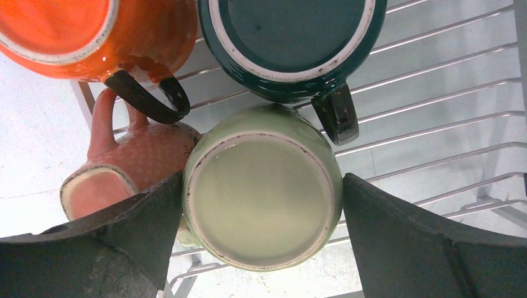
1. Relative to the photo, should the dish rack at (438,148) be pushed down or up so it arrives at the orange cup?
up
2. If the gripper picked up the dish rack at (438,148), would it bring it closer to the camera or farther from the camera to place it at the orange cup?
closer
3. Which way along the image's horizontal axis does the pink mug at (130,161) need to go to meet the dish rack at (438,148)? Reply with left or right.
right
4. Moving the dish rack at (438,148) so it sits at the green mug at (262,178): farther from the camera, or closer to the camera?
closer
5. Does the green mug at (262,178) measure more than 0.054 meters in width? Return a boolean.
True
